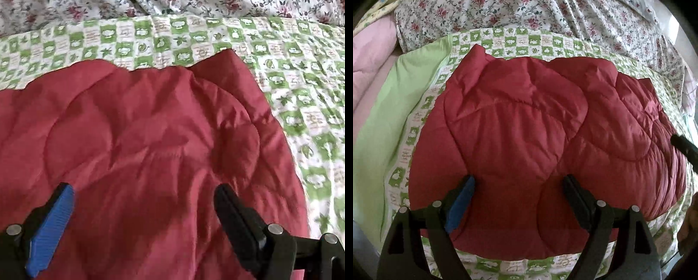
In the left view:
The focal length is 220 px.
What depth does the camera see the spot at 250,83 at? -> 8.1 inches
What depth does the camera see the spot at 104,37 at? -> 17.0 inches
What depth does the camera see the spot at 152,160 at? -> 6.1 inches
What depth does the camera see the spot at 288,28 at? -> 16.5 inches
